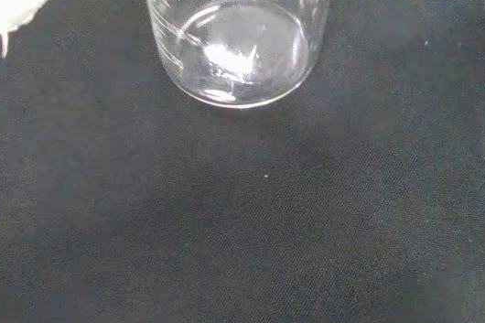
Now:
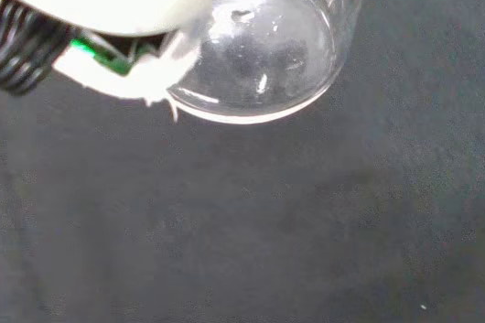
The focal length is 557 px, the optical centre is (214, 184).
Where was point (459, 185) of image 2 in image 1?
[334, 66]
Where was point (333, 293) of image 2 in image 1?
[196, 164]
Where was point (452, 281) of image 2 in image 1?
[304, 155]
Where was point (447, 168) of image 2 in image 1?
[327, 49]
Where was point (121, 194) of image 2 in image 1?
[15, 70]
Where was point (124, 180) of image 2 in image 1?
[20, 56]
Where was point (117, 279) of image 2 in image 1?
[5, 148]
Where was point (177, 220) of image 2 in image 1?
[65, 96]
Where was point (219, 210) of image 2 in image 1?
[104, 88]
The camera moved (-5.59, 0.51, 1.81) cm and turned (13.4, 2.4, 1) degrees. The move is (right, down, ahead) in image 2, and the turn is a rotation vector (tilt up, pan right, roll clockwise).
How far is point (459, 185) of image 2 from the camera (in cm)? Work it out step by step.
In image 1: (334, 66)
Lens distortion: small
Without the rotation = (334, 66) rotated by (-13.4, -2.4, -1) degrees = (306, 197)
Disparity in x = 306 - 459 = -153 px
Pixels from centre = 306 - 214 = 92 px
Depth = (focal length * move right - pixels from centre * move ahead) / disparity = (557 * (-5.59) - 92 * 1.81) / (-153) = (-3113.63 - 166.52) / (-153) = -3280.15 / (-153) = 21.4 cm
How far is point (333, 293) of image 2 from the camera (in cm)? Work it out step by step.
In image 1: (196, 164)
Lens distortion: small
Without the rotation = (196, 164) rotated by (-13.4, -2.4, -1) degrees = (173, 296)
Disparity in x = 173 - 333 = -160 px
Pixels from centre = 173 - 214 = -41 px
Depth = (focal length * move right - pixels from centre * move ahead) / disparity = (557 * (-5.59) - (-41) * 1.81) / (-160) = (-3113.63 - (-74.21)) / (-160) = -3039.42 / (-160) = 19.0 cm
